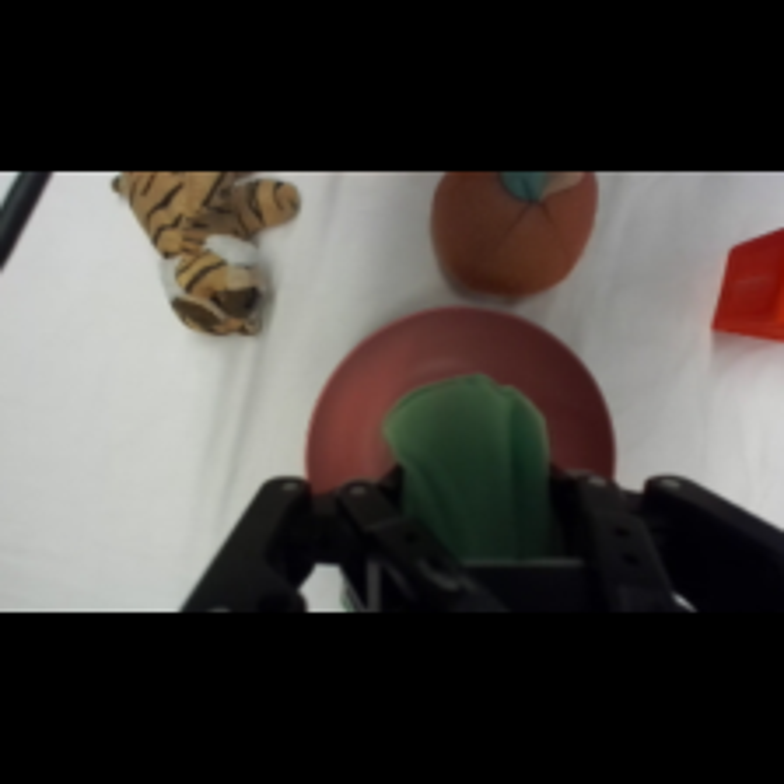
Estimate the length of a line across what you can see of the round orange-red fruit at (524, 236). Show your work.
True span ~ 8.7 cm
Edges: (432, 236), (589, 236)
Span in pixels = 589 - 432 = 157 px
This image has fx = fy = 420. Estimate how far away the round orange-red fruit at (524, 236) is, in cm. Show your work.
Depth = focal length * true span / span in pixels = 420 * 8.7 / 157 = 23.3 cm
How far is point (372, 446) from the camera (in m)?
0.295
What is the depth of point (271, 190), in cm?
27.4
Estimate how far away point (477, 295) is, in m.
0.295
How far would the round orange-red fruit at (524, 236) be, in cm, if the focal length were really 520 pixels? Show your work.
Depth = focal length * true span / span in pixels = 520 * 8.7 / 157 = 28.8 cm
